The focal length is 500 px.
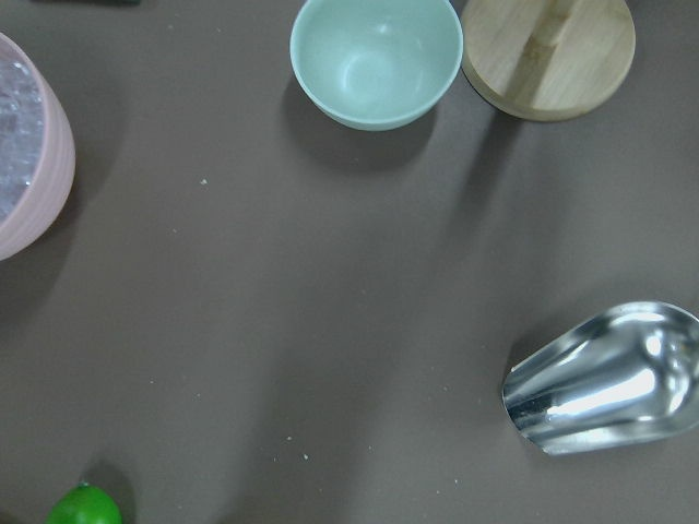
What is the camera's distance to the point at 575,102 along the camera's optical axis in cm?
42.6

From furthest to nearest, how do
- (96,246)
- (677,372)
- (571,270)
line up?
(96,246) → (571,270) → (677,372)

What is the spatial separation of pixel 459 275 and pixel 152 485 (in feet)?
0.981

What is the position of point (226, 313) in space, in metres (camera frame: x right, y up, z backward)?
(-0.104, -0.045, -0.422)

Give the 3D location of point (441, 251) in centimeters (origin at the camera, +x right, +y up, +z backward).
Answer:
(7.5, 0.7, -41.9)

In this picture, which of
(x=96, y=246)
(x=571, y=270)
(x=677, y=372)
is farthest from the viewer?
(x=96, y=246)

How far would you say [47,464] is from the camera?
41.0cm

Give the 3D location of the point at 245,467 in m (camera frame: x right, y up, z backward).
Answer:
(-0.084, -0.165, -0.401)

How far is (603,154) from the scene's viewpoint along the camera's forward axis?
0.424 m

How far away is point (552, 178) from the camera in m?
0.423

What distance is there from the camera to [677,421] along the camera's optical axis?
35.8 cm

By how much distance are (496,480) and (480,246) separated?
18.4 centimetres

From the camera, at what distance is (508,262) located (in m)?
0.414

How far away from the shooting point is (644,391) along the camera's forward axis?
366 millimetres

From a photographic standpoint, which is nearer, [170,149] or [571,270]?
[571,270]

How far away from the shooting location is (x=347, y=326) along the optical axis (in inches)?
16.28

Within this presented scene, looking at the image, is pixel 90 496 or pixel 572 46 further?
pixel 572 46

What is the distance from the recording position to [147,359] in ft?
1.375

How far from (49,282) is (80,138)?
0.132 meters

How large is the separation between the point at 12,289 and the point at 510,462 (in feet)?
1.438

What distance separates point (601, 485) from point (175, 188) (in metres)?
0.420

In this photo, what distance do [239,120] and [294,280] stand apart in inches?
5.98

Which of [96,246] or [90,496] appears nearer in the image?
[90,496]
